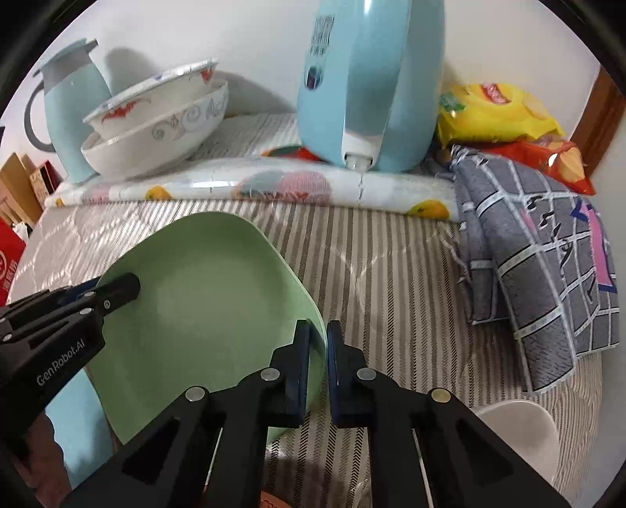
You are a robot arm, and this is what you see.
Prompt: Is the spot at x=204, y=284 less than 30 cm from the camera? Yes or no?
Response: yes

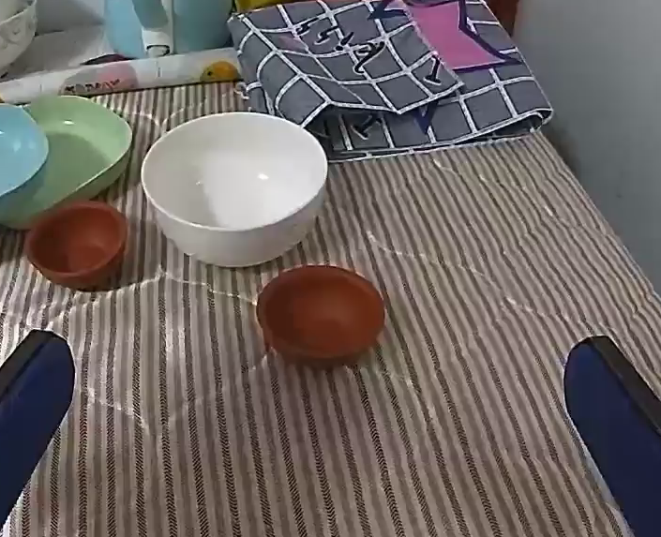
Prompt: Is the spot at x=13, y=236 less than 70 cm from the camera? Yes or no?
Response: yes

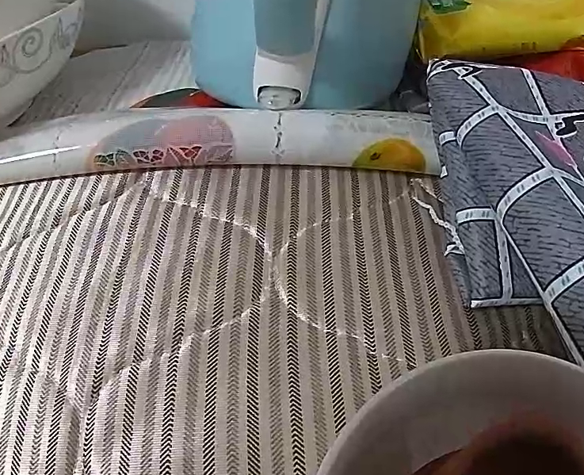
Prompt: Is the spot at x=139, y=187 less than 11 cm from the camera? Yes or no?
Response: no

